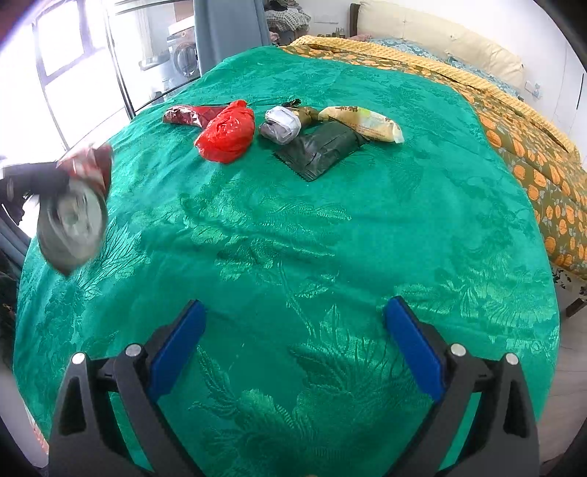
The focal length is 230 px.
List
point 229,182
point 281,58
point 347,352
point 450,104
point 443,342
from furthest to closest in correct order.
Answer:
point 281,58 > point 450,104 > point 229,182 > point 347,352 > point 443,342

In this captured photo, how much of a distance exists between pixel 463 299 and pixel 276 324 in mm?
112

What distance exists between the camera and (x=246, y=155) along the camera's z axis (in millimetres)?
198

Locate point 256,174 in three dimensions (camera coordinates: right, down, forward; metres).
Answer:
(-0.031, -0.056, 0.179)

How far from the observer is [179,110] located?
24.7cm

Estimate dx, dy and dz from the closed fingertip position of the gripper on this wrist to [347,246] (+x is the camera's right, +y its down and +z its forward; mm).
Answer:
(31, -34, 3)

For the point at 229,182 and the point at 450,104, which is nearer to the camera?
the point at 229,182

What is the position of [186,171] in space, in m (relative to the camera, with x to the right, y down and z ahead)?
(-0.102, -0.068, 0.191)

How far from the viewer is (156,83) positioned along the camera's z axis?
1.904 metres

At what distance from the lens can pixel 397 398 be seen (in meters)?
0.080

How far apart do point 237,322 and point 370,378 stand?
7.1 cm

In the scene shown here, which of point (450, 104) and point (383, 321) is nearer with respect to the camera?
point (383, 321)

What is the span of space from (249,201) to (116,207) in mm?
141

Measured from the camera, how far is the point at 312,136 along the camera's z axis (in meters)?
0.186

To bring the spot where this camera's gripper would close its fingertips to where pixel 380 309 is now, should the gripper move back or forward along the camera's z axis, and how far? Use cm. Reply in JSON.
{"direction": "back", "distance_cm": 2.1}

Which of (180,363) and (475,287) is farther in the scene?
(475,287)

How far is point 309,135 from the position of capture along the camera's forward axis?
0.616 ft

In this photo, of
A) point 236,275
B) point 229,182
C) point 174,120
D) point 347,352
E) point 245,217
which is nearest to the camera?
point 347,352

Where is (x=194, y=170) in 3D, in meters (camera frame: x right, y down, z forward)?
(-0.093, -0.068, 0.190)

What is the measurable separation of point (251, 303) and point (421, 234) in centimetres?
11.7

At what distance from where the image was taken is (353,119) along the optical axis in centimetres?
20.6

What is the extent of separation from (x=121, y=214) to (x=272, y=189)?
14.2 cm

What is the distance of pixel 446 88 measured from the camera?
0.402m

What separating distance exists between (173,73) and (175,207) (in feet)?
9.132

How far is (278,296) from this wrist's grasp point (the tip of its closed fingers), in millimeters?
19

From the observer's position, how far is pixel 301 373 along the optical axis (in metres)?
0.091

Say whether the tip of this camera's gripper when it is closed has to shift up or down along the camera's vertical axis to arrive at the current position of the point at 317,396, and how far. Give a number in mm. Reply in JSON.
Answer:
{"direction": "down", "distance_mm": 32}
